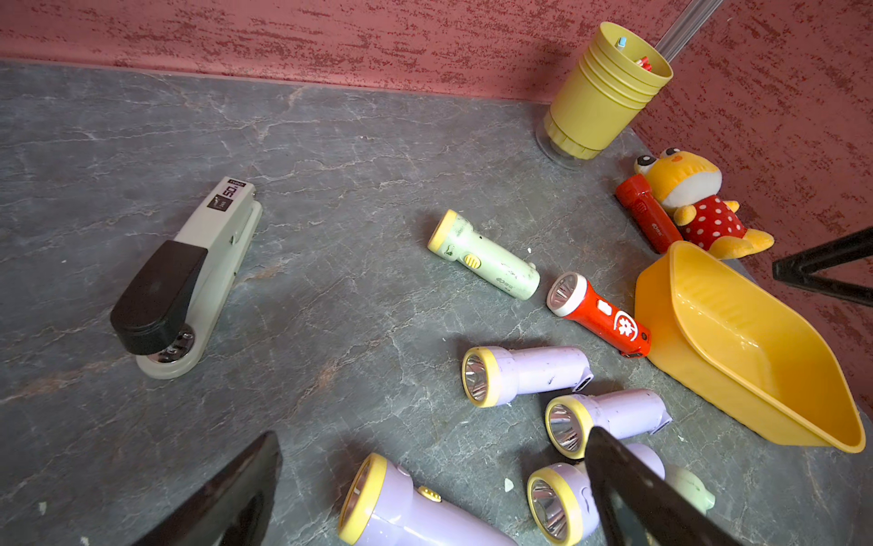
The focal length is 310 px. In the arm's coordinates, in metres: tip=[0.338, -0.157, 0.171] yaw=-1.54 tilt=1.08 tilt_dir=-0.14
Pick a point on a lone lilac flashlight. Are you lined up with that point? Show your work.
Lone lilac flashlight: pixel (392, 506)
Where the gripper would land if it went straight down: (372, 466)
Gap right in the image ≈ 0.013 m
Gap up in the image ≈ -0.019 m
Image right, in the arm's axes = (cos(yaw), sin(yaw)) = (cos(-1.54), sin(-1.54)) = (0.031, -1.000)
Image up, in the arm's axes = (-sin(yaw), cos(yaw)) = (1.000, 0.031)
Move = gap right × image right + gap up × image up = 0.013 × (0.031, -1.000) + (-0.019) × (1.000, 0.031) = (-0.019, -0.014) m
Target = tip + move = (0.338, -0.157) + (-0.019, -0.014) = (0.319, -0.171) m
Length of the move = √((-0.019)² + (-0.014)²) = 0.024 m
Lined up (within 0.02 m)? 0.024 ≥ 0.02, so no
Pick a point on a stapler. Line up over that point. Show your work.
Stapler: pixel (188, 273)
Where the gripper would land if it went straight down: (372, 466)
Gap right in the image ≈ -0.129 m
Gap up in the image ≈ 0.095 m
Image right, in the arm's axes = (cos(yaw), sin(yaw)) = (cos(-1.54), sin(-1.54)) = (0.031, -1.000)
Image up, in the arm's axes = (-sin(yaw), cos(yaw)) = (1.000, 0.031)
Move = gap right × image right + gap up × image up = -0.129 × (0.031, -1.000) + 0.095 × (1.000, 0.031) = (0.091, 0.132) m
Target = tip + move = (0.338, -0.157) + (0.091, 0.132) = (0.429, -0.025) m
Length of the move = √(0.091² + 0.132²) = 0.160 m
Already lined up (within 0.02 m)? 0.160 ≥ 0.02, so no
